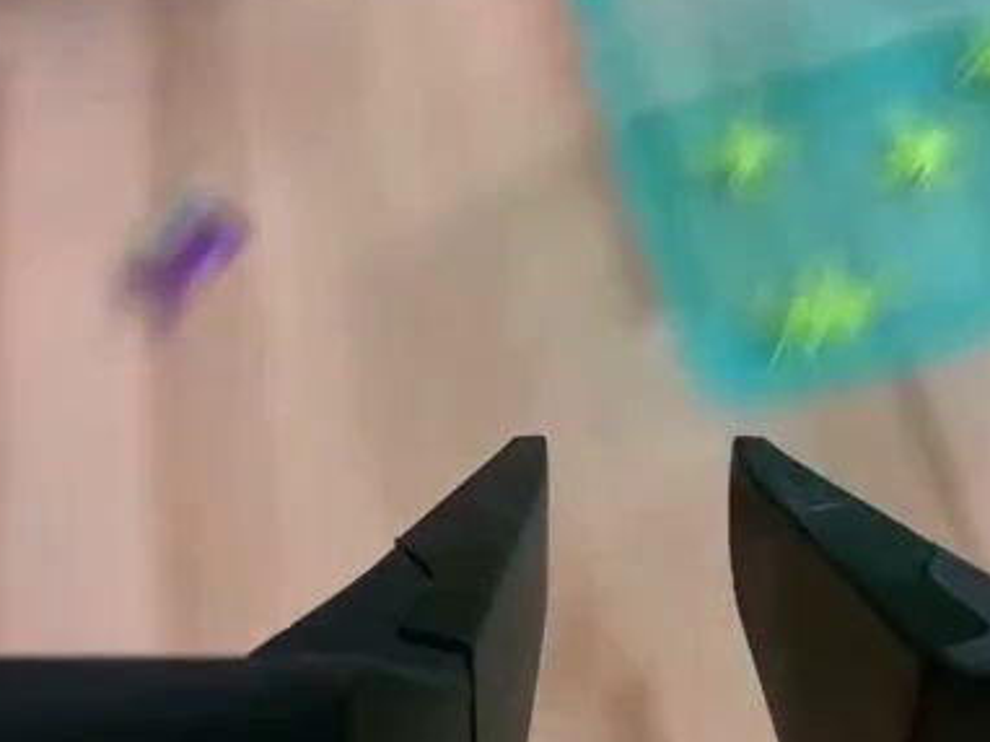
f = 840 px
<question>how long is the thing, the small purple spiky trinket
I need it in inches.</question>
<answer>1.6 inches</answer>
